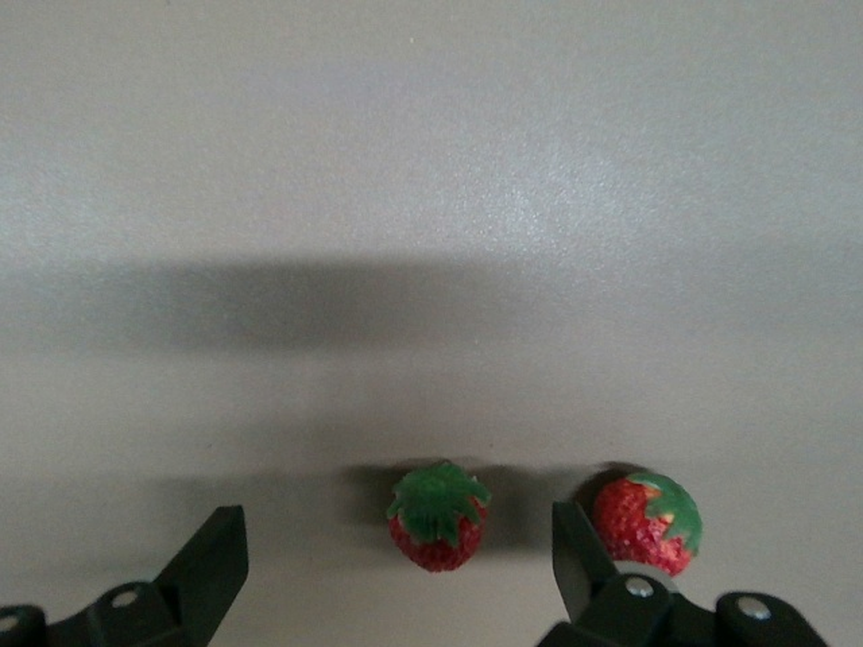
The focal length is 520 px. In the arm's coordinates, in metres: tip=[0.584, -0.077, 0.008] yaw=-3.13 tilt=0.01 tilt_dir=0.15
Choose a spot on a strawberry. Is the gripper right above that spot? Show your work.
Strawberry: at (436, 512)
Where the gripper would land: (400, 515)
Gap right in the picture ≈ 0.011 m
Gap up in the picture ≈ 0.005 m
Picture right, in the arm's axes = (cos(yaw), sin(yaw)) = (cos(-3.13), sin(-3.13)) = (-1.000, -0.012)
Picture up, in the arm's axes = (-sin(yaw), cos(yaw)) = (0.012, -1.000)
Move = gap right × picture right + gap up × picture up = 0.011 × (-1.000, -0.012) + 0.005 × (0.012, -1.000) = (-0.011, -0.005) m
New position = tip + move = (0.584, -0.077) + (-0.011, -0.005) = (0.573, -0.082) m
Distance to move = √((-0.011)² + (-0.005)²) = 0.012 m
Lined up (within 0.02 m)? 0.012 < 0.02, so yes
